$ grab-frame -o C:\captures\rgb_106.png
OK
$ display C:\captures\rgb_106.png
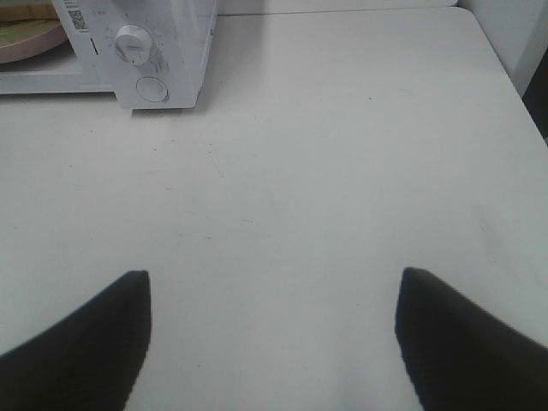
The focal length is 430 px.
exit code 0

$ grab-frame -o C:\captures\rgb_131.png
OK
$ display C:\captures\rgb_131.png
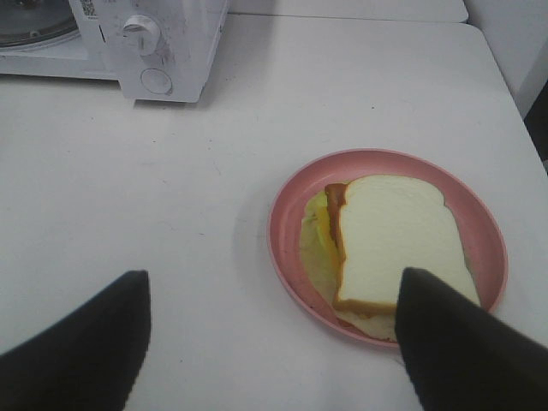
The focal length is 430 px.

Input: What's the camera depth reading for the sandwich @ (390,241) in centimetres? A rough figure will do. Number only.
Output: 36
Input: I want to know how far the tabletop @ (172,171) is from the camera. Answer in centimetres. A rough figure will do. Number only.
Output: 47
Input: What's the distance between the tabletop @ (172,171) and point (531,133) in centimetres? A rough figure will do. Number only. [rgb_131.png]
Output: 48
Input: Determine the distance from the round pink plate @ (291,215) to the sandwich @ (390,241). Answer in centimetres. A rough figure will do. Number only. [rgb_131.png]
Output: 10
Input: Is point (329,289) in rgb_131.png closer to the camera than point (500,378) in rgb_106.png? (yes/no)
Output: no
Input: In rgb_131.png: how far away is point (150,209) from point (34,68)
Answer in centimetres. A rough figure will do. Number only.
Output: 25
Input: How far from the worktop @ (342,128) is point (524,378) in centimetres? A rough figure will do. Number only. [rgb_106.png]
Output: 46
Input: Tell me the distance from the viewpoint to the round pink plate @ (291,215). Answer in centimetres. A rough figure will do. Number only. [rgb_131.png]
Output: 42
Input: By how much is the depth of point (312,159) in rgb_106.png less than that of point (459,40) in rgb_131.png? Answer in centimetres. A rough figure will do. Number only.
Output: 16
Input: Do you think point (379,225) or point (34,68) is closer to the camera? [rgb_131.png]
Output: point (379,225)
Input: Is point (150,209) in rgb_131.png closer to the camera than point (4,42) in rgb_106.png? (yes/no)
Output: yes
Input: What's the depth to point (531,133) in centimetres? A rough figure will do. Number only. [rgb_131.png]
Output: 58
